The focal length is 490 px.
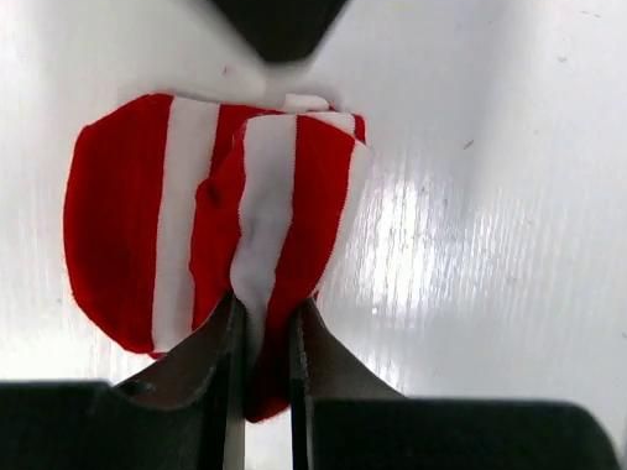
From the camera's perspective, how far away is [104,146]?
0.138 meters

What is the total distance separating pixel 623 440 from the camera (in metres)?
0.185

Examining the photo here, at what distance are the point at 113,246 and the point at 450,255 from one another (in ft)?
0.361

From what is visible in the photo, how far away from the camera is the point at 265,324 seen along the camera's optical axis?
0.122m

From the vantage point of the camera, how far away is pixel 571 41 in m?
0.155

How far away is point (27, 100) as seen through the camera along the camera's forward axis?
15.0cm

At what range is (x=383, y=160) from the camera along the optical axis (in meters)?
0.160

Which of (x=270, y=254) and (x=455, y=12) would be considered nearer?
(x=270, y=254)

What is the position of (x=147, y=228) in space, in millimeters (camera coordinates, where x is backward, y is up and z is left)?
(-147, 2, 51)

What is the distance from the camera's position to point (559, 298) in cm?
17.2

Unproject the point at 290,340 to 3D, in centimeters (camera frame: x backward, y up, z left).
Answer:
(-11.2, -2.5, 0.6)

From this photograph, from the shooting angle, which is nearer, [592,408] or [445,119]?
[445,119]

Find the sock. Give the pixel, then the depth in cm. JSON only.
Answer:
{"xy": [177, 214], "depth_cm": 14.8}

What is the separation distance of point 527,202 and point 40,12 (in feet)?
0.549

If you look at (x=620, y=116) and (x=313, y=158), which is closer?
(x=313, y=158)

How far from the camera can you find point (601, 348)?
0.177m

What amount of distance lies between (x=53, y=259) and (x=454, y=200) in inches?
5.40

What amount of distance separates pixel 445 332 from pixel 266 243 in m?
0.085
